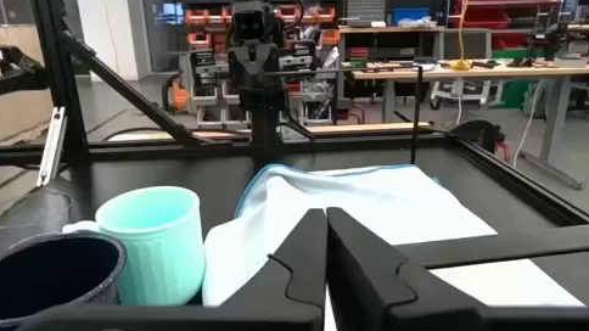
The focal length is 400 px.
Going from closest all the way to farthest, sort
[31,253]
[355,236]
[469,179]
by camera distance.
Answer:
[355,236], [31,253], [469,179]

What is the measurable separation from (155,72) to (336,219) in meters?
5.349

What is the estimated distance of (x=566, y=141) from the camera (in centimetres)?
367.9

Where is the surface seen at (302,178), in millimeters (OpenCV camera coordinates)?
(10, 15, 482)

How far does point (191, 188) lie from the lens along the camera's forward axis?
1.992 ft

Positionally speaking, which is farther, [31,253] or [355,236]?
[31,253]

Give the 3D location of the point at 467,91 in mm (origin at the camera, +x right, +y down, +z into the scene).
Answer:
(1448, -616, 3273)

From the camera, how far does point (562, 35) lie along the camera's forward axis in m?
2.797

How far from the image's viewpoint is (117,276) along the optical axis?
26.1cm

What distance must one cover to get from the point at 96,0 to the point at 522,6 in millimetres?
4692

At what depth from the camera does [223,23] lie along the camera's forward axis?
2.270m

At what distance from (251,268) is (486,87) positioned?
137.29 inches

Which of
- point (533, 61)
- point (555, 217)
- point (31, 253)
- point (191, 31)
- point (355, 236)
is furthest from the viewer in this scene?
point (533, 61)

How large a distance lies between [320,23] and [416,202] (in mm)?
1930

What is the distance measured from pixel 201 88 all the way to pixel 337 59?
0.850m

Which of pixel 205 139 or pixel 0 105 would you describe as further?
pixel 0 105

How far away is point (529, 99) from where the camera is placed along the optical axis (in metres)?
4.011

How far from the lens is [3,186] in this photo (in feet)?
9.132

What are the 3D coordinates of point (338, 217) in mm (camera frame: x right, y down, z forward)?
(11, 13, 97)

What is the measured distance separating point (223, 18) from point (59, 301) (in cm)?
216.8

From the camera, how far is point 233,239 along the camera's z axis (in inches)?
15.47

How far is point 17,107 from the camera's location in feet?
10.608

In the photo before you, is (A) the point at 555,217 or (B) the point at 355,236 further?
(A) the point at 555,217
